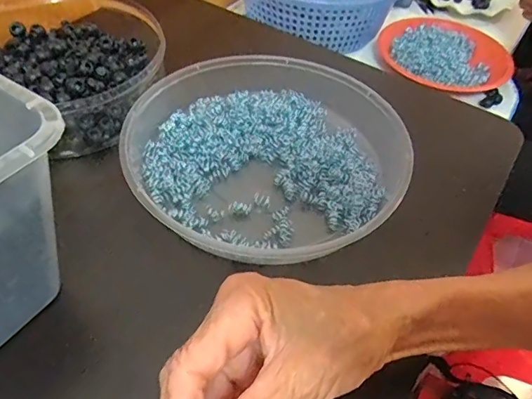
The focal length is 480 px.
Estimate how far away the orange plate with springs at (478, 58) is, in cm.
70.6
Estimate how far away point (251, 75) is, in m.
0.394
